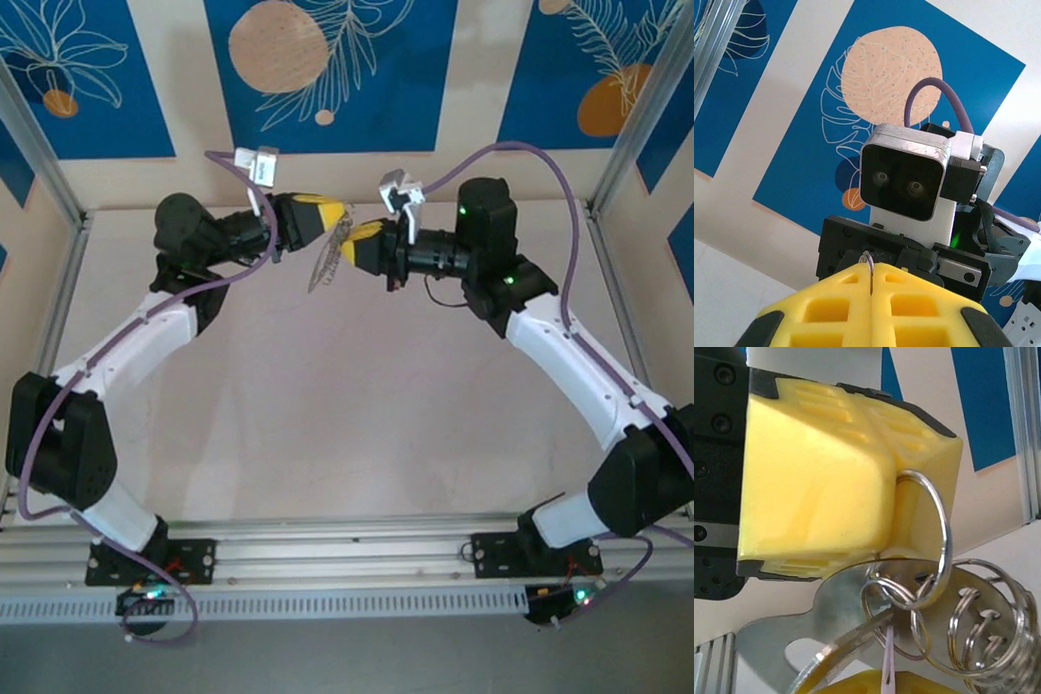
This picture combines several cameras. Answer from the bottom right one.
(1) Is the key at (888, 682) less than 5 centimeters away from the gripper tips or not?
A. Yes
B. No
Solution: A. Yes
